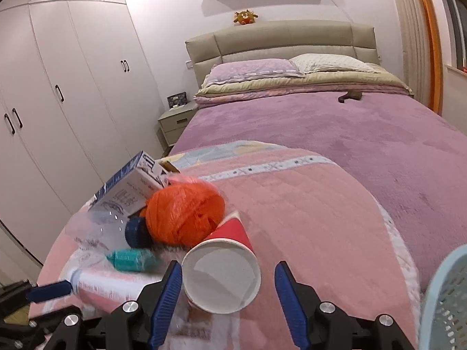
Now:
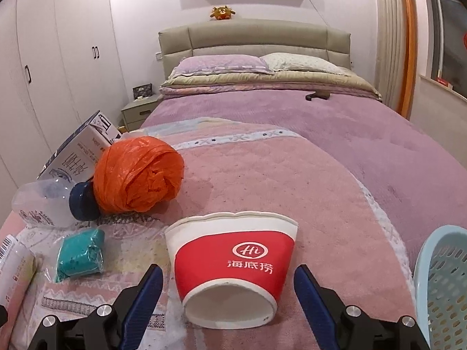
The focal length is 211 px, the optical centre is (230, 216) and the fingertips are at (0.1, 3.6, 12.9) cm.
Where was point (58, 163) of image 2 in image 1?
[109, 196]
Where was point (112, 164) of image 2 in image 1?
[163, 207]
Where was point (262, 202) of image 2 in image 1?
[293, 235]
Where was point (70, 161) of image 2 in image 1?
[120, 195]
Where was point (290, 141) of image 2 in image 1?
[319, 168]
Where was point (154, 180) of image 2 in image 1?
[200, 223]
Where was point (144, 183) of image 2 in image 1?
[192, 225]
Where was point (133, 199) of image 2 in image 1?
[183, 237]
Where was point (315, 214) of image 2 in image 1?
[339, 247]
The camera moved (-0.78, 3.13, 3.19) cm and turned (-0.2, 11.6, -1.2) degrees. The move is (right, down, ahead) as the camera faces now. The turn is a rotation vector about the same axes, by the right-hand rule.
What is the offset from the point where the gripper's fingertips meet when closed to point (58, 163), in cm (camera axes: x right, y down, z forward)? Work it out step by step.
Same point in image 1: (109, 196)
Lens distortion: too large to triangulate
Depth by eye: about 18.1 cm
Right of the camera: about -20.4 cm
Down from the camera: about -6.2 cm
Offset = (right, down, depth) - fingertips = (-20.4, -6.2, 18.1) - (0.1, 3.6, 12.9) = (-20.5, -9.8, 5.2) cm
Between the fingers? no
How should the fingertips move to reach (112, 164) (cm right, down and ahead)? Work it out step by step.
Same point in image 1: (163, 207)
Lens distortion: too large to triangulate
Depth by eye: about 14.4 cm
Right of the camera: about -9.3 cm
Down from the camera: about -4.1 cm
Offset = (right, down, depth) - fingertips = (-9.3, -4.1, 14.4) - (0.1, 3.6, 12.9) = (-9.4, -7.7, 1.5) cm
Between the fingers? no
